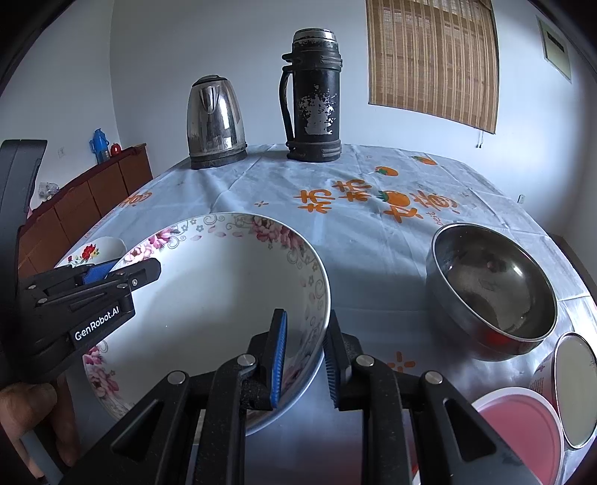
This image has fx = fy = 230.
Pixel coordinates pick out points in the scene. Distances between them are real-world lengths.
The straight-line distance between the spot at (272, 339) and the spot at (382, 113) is 183 centimeters.
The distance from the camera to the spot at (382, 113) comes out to 140 centimeters.
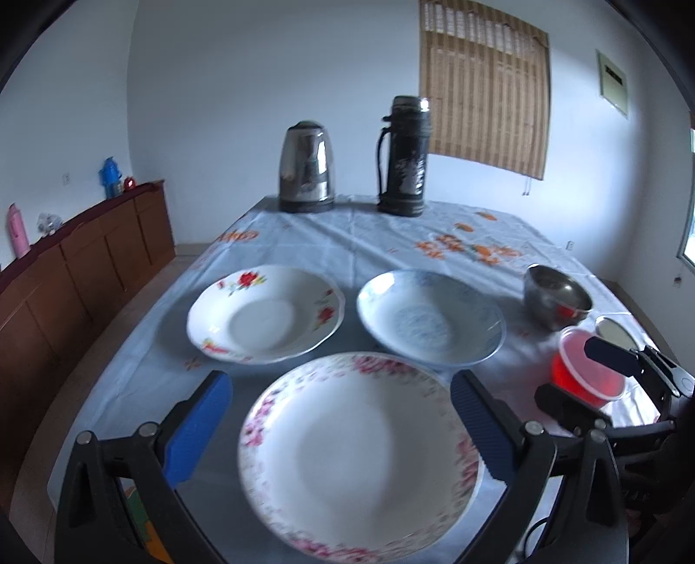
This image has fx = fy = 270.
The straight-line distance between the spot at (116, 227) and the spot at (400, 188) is 197 centimeters.
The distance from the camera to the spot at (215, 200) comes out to 196 centimeters.
